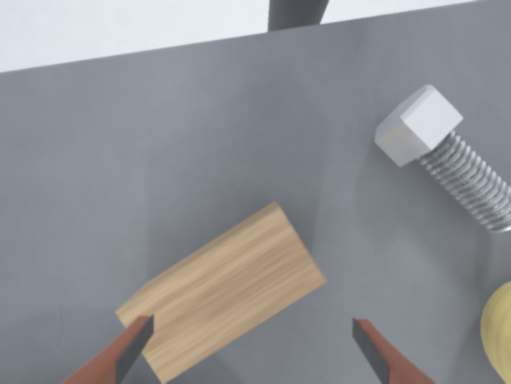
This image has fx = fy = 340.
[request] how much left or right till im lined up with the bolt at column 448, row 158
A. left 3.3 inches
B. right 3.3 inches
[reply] B
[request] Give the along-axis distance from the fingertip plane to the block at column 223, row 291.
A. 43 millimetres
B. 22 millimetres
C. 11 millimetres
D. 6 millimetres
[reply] B
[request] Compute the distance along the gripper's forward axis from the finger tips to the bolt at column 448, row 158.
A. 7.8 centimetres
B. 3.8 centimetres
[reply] B
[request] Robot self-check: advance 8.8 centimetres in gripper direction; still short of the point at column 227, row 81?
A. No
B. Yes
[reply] A
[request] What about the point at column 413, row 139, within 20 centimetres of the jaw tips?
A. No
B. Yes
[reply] B
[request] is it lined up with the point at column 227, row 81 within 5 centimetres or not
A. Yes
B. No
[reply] B
